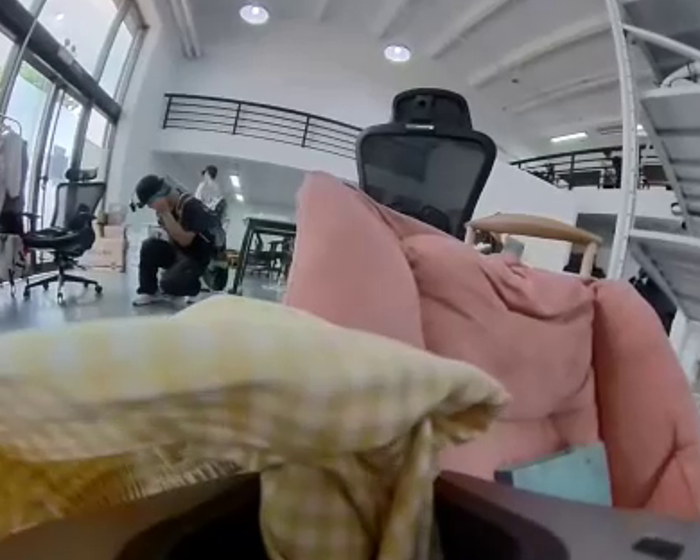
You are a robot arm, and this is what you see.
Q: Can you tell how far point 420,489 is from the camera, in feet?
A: 0.2 ft
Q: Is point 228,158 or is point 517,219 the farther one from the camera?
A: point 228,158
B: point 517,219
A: A
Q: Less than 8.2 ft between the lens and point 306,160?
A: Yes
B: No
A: B
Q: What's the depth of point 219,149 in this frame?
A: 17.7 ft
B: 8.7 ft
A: A
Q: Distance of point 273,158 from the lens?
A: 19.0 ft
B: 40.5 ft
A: A
